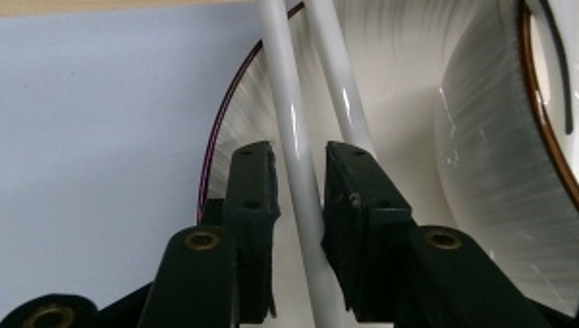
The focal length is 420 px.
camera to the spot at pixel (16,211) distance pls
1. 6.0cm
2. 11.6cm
2
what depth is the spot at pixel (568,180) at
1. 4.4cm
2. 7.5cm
2
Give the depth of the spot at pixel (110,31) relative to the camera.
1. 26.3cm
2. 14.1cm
2
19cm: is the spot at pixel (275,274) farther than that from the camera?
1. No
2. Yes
1
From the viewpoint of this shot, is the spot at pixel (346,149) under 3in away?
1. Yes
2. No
2
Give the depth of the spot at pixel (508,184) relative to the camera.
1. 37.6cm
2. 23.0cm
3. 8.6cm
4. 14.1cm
3
